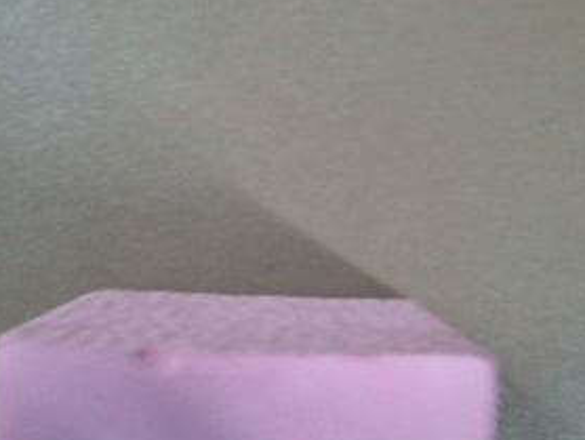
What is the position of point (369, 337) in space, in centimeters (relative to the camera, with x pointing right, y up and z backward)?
(1.0, -1.6, -11.2)

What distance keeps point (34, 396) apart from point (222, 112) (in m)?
0.076

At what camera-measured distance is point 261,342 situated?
104 millimetres

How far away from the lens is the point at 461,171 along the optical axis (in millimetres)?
157

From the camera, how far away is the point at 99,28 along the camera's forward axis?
0.155 metres

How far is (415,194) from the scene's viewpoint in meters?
0.157

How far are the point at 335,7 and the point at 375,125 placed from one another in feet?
0.077

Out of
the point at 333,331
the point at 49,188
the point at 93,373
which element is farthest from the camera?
the point at 49,188

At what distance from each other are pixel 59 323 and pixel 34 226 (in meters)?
0.044

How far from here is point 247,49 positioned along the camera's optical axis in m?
0.156

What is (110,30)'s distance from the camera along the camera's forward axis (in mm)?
155

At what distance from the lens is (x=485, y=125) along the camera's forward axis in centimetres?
15.7

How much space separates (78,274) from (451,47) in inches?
3.27

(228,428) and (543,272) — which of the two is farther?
(543,272)

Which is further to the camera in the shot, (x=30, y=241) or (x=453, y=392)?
(x=30, y=241)

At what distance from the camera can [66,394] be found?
0.309 feet

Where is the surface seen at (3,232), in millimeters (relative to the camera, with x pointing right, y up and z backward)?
(-56, -2, -155)

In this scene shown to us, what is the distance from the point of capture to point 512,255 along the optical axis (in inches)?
6.18

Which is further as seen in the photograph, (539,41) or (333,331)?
(539,41)

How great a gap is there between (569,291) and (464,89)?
44mm

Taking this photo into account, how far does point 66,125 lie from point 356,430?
8.9 cm

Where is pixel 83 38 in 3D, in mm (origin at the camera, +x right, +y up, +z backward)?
(-40, 34, -155)

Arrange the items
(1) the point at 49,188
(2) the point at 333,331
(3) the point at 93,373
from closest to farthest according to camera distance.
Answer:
(3) the point at 93,373 → (2) the point at 333,331 → (1) the point at 49,188
